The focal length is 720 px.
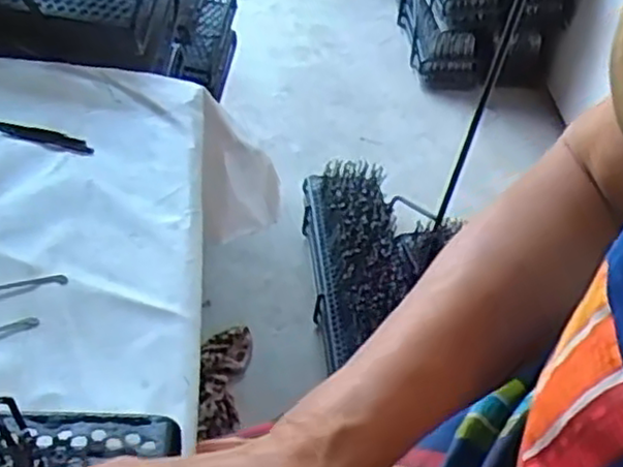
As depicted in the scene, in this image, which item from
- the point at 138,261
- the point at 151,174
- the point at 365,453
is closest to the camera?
the point at 365,453

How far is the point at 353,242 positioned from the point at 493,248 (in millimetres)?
893

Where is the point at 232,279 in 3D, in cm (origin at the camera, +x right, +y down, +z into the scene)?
(-14.0, 8.2, 127.2)

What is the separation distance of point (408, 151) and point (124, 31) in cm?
101.7

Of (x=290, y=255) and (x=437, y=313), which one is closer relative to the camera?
(x=437, y=313)

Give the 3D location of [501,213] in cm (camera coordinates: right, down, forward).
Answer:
(9.0, -1.0, 34.3)

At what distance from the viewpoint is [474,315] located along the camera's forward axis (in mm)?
317

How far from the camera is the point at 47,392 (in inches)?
19.08

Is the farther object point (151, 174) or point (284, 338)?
point (284, 338)

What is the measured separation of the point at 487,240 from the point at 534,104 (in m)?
1.474

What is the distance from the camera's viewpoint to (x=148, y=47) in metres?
0.773

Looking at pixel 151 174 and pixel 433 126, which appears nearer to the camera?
pixel 151 174

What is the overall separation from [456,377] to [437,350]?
18 mm

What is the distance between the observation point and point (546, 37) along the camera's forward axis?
5.818ft

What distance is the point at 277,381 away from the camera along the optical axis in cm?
113.7

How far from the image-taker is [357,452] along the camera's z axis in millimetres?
274

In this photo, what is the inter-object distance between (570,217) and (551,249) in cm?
1.8

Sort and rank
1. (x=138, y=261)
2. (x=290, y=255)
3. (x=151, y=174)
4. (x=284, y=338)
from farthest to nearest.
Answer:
(x=290, y=255) > (x=284, y=338) > (x=151, y=174) > (x=138, y=261)

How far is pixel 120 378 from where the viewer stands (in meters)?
0.498

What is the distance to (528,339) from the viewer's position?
335mm

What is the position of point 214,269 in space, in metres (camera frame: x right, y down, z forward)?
(-0.172, 0.063, 1.268)

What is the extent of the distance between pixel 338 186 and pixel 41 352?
0.889 meters

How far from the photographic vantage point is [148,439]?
0.379 m
